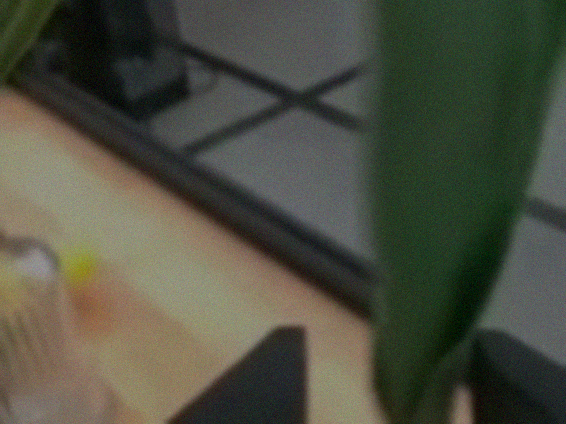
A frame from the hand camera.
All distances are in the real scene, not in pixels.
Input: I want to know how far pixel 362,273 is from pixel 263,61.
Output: About 2.29 m.
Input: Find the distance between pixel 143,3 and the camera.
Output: About 2.30 m.
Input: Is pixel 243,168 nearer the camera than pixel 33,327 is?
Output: No.
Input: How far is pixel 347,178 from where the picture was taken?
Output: About 2.00 m.
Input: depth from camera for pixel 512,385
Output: About 0.09 m.
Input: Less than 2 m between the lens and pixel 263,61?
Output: No.
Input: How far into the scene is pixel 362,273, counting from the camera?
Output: About 0.40 m.
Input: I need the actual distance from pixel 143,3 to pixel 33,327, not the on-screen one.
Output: About 2.11 m.
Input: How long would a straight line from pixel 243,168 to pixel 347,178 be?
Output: About 0.28 m.
